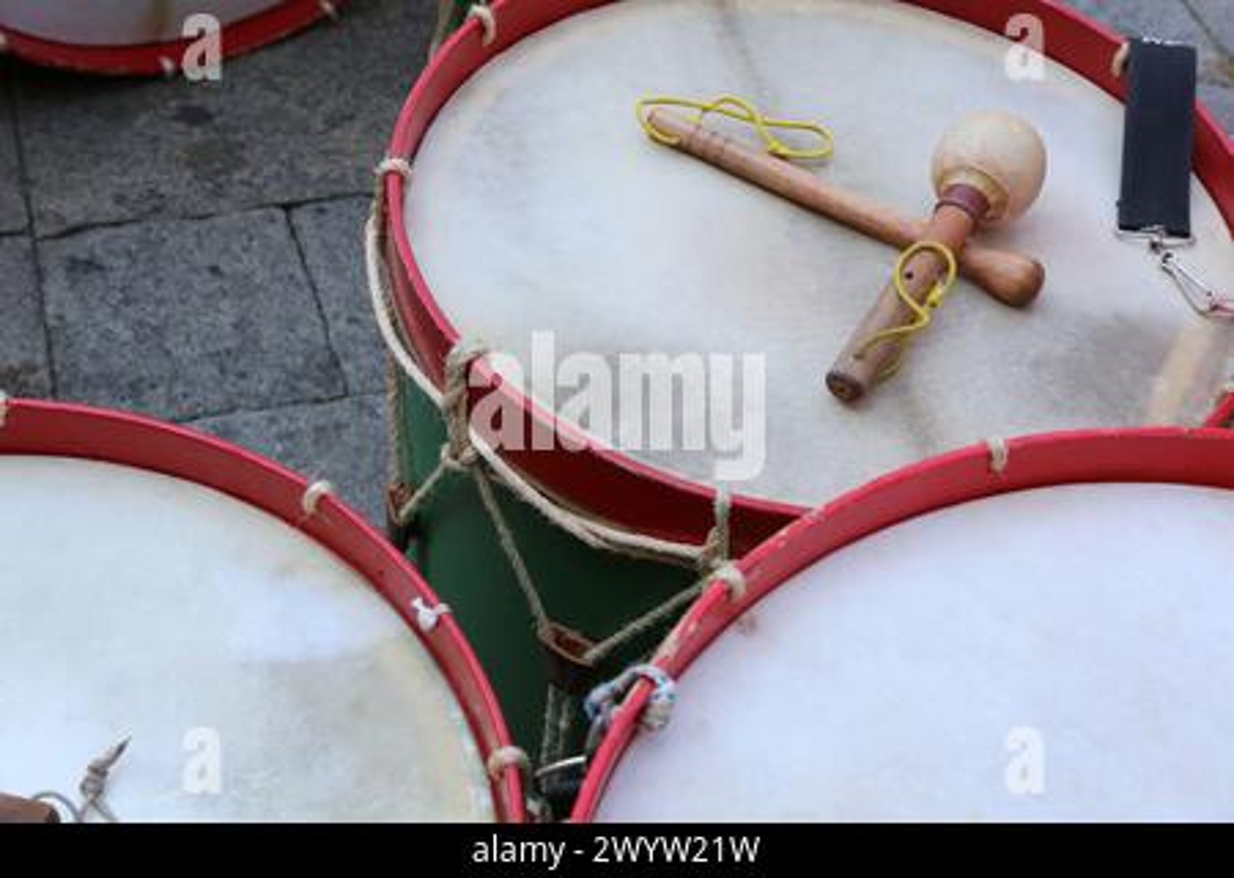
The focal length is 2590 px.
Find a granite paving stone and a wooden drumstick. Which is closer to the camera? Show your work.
Granite paving stone: pixel (187, 316), depth ≈ 216.6 cm
Wooden drumstick: pixel (848, 207), depth ≈ 151.3 cm
Depths: 151.3 < 216.6
Closer: wooden drumstick
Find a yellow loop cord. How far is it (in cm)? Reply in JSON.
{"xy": [744, 116], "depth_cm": 159.1}
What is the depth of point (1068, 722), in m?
1.208
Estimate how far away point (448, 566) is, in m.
1.543
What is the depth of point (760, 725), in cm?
119.9
